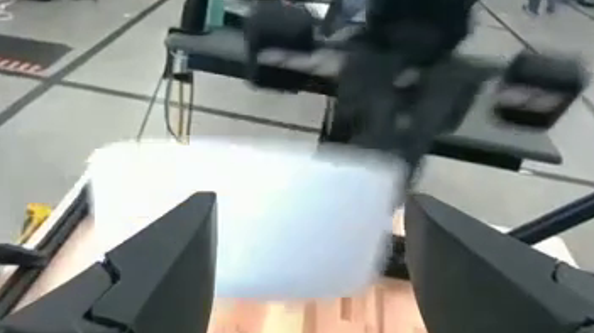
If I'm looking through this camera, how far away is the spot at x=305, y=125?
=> 3.0 metres.
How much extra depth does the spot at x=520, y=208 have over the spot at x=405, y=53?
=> 2.3 metres.
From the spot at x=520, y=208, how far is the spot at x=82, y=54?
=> 2.7 metres.
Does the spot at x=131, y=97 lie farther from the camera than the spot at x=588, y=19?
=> No.
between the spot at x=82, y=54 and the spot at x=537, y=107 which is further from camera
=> The spot at x=82, y=54.
